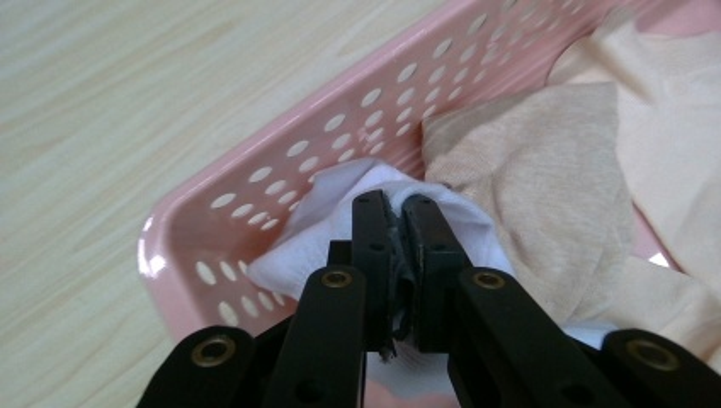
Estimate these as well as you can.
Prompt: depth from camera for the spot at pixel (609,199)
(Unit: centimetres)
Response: Approximately 15.5 cm.

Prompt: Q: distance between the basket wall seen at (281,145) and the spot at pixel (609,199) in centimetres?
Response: Approximately 13.7 cm.

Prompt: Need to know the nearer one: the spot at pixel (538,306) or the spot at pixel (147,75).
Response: The spot at pixel (538,306).

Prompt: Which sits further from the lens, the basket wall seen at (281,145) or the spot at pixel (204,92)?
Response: The spot at pixel (204,92).

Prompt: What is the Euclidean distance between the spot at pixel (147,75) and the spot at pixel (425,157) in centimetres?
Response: Approximately 16.9 cm.

